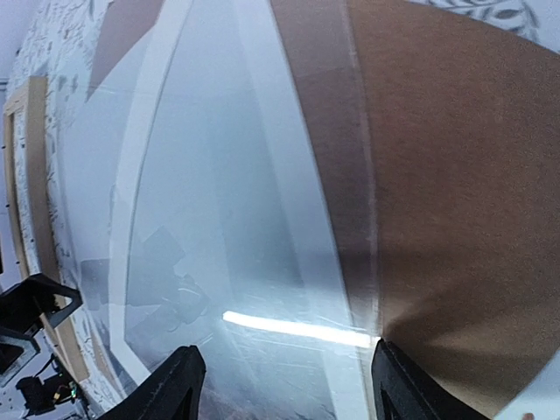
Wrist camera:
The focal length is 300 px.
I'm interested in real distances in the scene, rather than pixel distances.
(1) Judging from the image, how far is the point at (299,401) from the point at (54,388)? Reply in plain English.
Solution: Around 70.2 cm.
(2) Judging from the image, how far is the point at (194,377) from the point at (423,183)? Reply in plain English.
Solution: Around 10.1 cm.
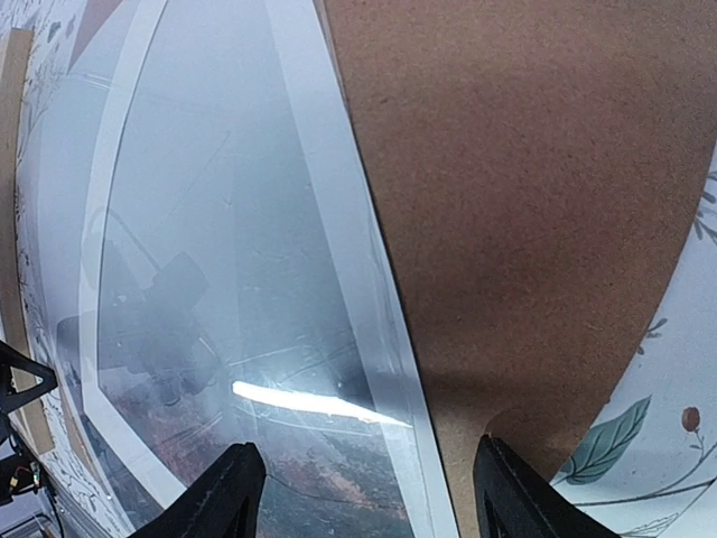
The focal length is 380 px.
(3) Judging from the image, how far is the point at (225,179) from the point at (143,494)? Reply in plain English.
Solution: Around 22.5 cm.
(4) Judging from the image, how far is the point at (556,344) from the point at (522,138)? Reply in plain English.
Solution: Around 5.0 cm.
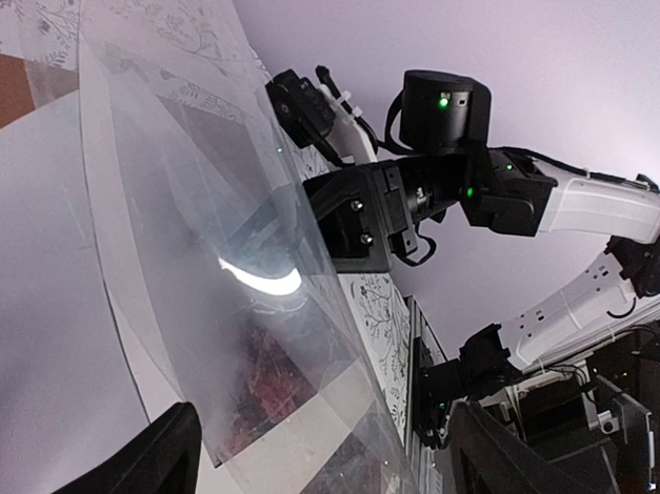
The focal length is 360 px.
(5) Judging from the image, how far is the point at (581,376) from the point at (68,464)? Reply in plain English.
Solution: Around 90.5 cm.
(6) Judging from the image, how far is the point at (54,351) from the point at (183,456)? Reply in plain English.
Solution: Around 8.4 cm.
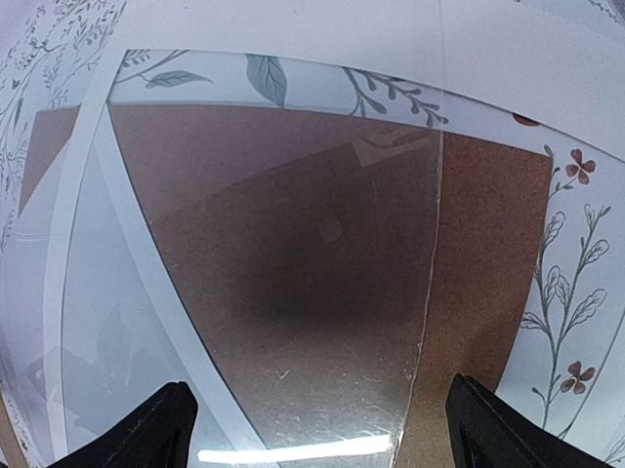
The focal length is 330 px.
(7) Judging from the image, how far is the point at (280,444) from the point at (291,394)? Reply in plain English.
Solution: Around 2.6 cm.
(8) Judging from the image, how far is the point at (372,423) from the point at (279,157)? Reply in plain English.
Solution: Around 10.4 cm.
